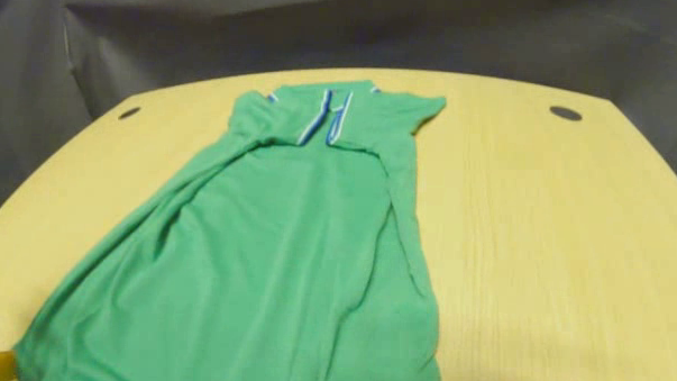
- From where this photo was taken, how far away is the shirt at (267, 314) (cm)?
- 22 cm
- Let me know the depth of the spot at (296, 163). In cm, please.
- 38 cm
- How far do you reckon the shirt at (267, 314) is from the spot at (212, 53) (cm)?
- 79 cm
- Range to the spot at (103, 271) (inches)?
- 11 in
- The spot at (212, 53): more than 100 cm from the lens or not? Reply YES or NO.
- NO
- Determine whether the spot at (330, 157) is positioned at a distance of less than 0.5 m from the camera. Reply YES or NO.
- YES
